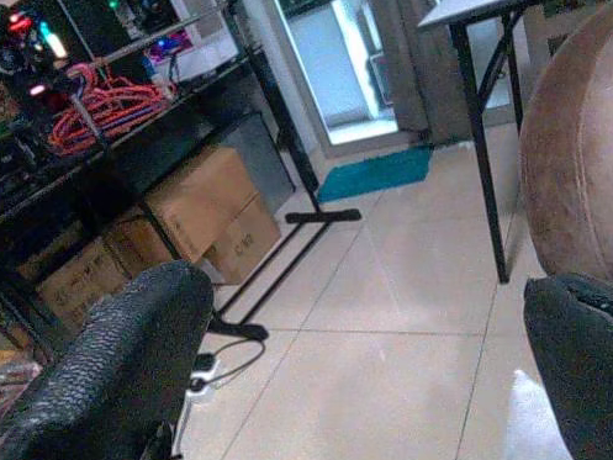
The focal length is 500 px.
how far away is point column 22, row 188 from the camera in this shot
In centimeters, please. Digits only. 138.9
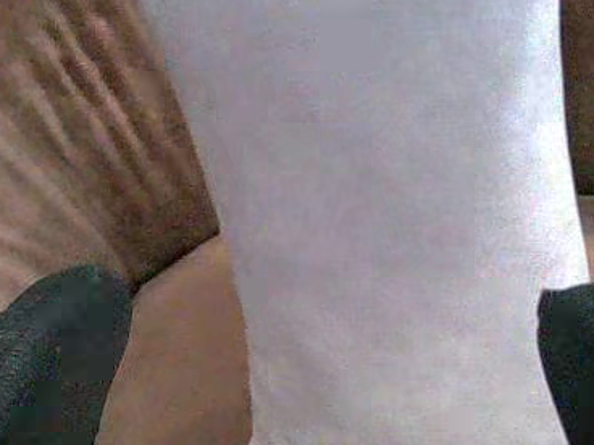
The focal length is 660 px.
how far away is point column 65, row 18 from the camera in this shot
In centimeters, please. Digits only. 59.7
